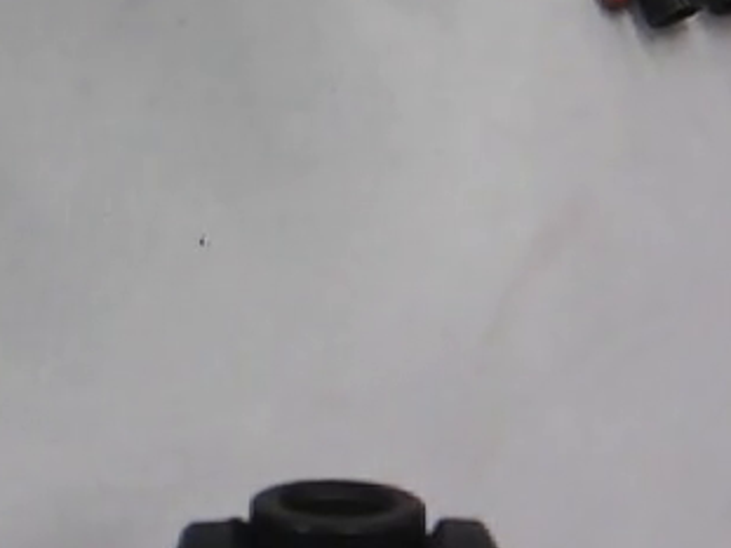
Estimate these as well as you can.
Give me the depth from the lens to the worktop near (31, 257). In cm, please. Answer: 29.9 centimeters.
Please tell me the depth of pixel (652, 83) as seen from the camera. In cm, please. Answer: 36.0 centimeters.
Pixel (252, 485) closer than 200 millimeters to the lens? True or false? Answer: False.
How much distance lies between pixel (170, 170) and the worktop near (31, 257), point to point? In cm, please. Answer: 4.4 centimeters.
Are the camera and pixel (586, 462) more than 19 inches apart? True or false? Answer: False.
